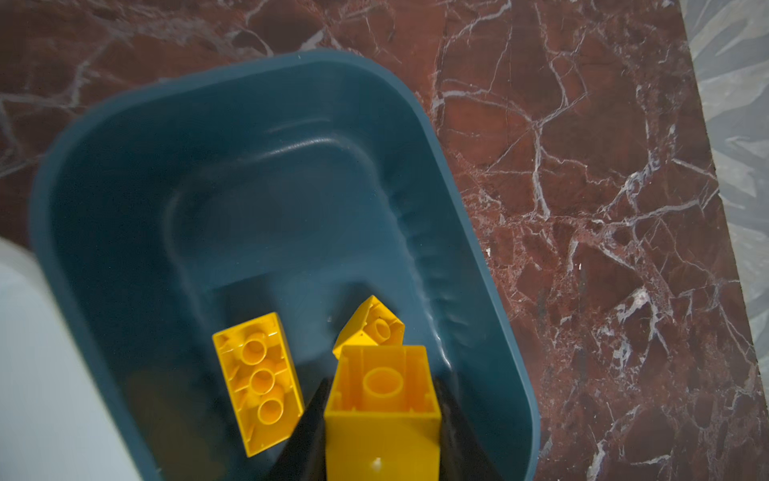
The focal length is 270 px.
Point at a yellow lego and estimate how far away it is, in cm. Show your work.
Location: (252, 348)
Edge pixels: (244, 322), (279, 442)
Size in the image = sqrt((279 - 244)^2 + (442 - 322)^2) = 125 px
Actual size ≈ 6.5 cm
Depth = focal length * actual size / size in the image = 270 * 6.5 / 125 = 14.0 cm
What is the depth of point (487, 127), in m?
0.231
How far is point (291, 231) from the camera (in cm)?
17.5
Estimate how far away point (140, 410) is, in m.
0.099
